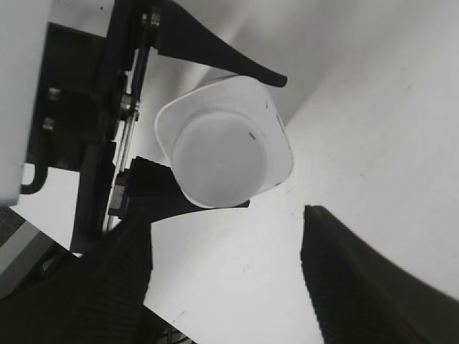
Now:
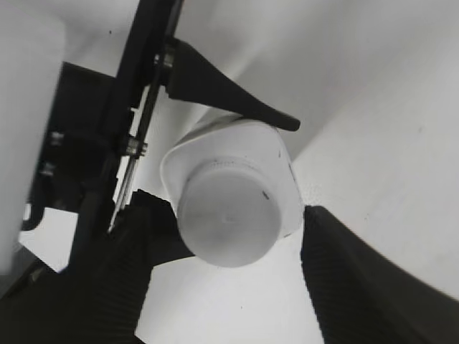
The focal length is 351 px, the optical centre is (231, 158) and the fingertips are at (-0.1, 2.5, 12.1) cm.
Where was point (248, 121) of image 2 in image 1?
[237, 75]
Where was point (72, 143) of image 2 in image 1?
[68, 98]
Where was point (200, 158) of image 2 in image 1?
[192, 110]
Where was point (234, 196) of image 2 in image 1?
[224, 138]
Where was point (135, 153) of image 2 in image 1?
[128, 108]
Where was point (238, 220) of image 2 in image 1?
[227, 160]
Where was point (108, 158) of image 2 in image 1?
[103, 113]
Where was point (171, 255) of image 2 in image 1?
[171, 210]
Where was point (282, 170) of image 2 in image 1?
[270, 119]
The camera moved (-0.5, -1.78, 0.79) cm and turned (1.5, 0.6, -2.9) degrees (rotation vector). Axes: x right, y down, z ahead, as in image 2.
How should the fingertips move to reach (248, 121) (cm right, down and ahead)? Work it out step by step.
Match in image 1: (237, 75)
Lens distortion: small
Corrected for the turn = (237, 75) rotated by (-1.5, -0.6, 2.9) degrees = (237, 85)
Parallax in y = 85 - 121 = -36 px
Pixels from centre = 85 - 158 = -73 px
Depth = (focal length * move down - pixels from centre * move ahead) / parallax = (351 * (-1.78) - (-73) * 0.79) / (-36) = (-624.78 - (-57.67)) / (-36) = -567.11 / (-36) = 15.8 cm
Right of the camera = (x - centre x) * depth / focal length = (248 - 231) * 15.8 / 351 = 0.8 cm
Down from the camera = (y - centre y) * depth / focal length = (121 - 158) * 15.8 / 351 = -1.7 cm
From the fingertips = (right, down, depth) - fingertips = (0.8, -1.7, 15.8) - (-0.1, 2.5, 12.1) = (0.9, -4.2, 3.7) cm
Between the fingers? no
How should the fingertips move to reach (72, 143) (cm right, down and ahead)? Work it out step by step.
Match in image 1: (68, 98)
Lens distortion: small
Corrected for the turn = (68, 98) rotated by (-1.5, -0.6, 2.9) degrees = (67, 99)
Parallax in y = 99 - 143 = -44 px
Pixels from centre = 99 - 158 = -59 px
Depth = (focal length * move down - pixels from centre * move ahead) / parallax = (351 * (-1.78) - (-59) * 0.79) / (-44) = (-624.78 - (-46.61)) / (-44) = -578.17 / (-44) = 13.1 cm
Right of the camera = (x - centre x) * depth / focal length = (72 - 231) * 13.1 / 351 = -5.9 cm
Down from the camera = (y - centre y) * depth / focal length = (143 - 158) * 13.1 / 351 = -0.6 cm
From the fingertips = (right, down, depth) - fingertips = (-5.9, -0.6, 13.1) - (-0.1, 2.5, 12.1) = (-5.8, -3.1, 1.0) cm
Between the fingers? no
